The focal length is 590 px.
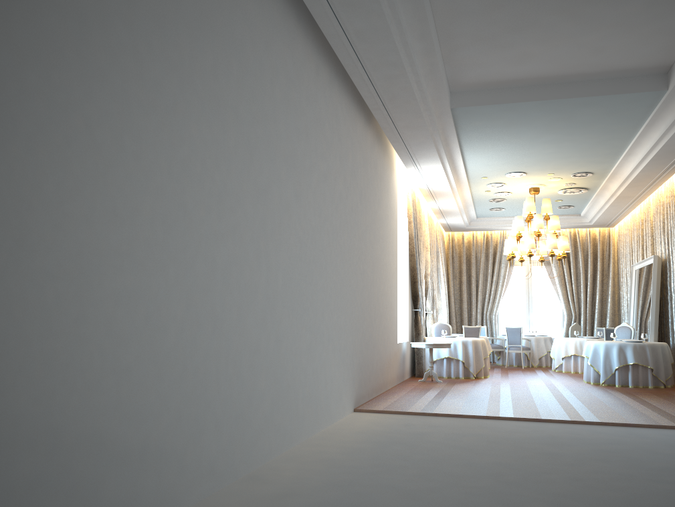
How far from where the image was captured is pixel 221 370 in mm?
4189

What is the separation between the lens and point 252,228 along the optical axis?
4.77 m

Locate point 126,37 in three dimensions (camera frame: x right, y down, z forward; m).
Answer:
(-1.13, -1.16, 3.20)

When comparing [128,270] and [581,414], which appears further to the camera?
[581,414]

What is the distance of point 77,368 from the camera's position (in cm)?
278

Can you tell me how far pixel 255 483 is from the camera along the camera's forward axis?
14.1 feet

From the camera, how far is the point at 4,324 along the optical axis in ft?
7.78

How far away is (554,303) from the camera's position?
2433cm

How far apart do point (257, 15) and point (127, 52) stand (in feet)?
6.63

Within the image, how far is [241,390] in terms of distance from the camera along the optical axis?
4.51 metres

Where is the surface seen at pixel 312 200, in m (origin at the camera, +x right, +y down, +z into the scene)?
(-0.27, -0.56, 6.29)

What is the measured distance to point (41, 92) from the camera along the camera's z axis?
259cm

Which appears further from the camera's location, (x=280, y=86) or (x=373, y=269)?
(x=373, y=269)

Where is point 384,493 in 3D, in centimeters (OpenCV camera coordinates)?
(33, 166, 411)

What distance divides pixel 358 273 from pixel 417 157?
318 cm

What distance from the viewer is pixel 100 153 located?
2.97 m

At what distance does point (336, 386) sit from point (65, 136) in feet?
16.3

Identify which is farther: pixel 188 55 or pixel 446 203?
pixel 446 203

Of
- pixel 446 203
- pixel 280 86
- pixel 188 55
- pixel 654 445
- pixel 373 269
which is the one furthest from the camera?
pixel 446 203

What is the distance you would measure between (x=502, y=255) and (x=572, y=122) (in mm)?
9410

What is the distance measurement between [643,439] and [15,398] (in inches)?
239

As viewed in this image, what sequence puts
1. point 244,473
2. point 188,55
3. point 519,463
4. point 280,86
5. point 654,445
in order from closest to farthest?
point 188,55, point 244,473, point 519,463, point 280,86, point 654,445

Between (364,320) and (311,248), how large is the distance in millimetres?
2668
